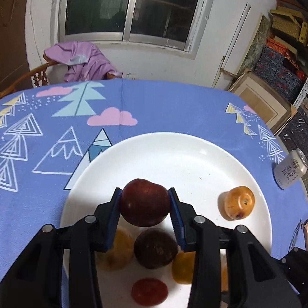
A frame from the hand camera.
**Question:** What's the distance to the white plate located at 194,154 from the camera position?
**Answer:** 20.7 centimeters

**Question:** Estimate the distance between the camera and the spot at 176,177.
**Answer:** 19.3 centimeters

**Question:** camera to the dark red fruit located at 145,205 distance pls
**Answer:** 9.5 centimeters

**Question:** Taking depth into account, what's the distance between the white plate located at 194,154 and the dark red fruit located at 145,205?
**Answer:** 13.3 centimeters

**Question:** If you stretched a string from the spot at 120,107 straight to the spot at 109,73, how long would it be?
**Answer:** 42.7 centimeters

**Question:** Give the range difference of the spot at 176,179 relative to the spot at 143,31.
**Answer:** -68.0 centimeters

